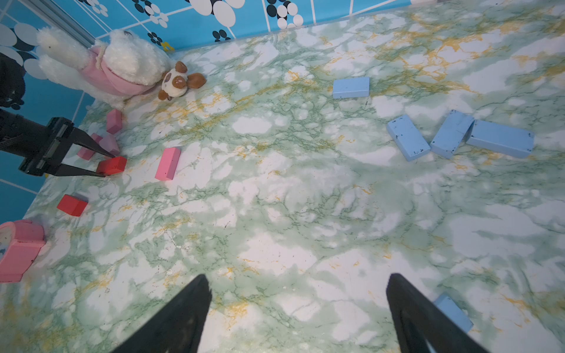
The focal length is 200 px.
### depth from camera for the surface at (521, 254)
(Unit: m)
The camera is separated from the surface at (521, 254) by 0.211 m.

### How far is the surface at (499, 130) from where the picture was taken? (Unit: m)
The surface at (499, 130) lies at roughly 0.251 m from the camera.

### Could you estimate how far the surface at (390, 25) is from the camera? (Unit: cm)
The surface at (390, 25) lies at roughly 38.7 cm from the camera.

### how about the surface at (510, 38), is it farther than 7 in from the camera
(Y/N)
Y

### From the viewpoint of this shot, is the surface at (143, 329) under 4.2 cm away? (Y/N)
N

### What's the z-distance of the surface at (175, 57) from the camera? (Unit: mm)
The camera sees the surface at (175, 57) at a depth of 548 mm.

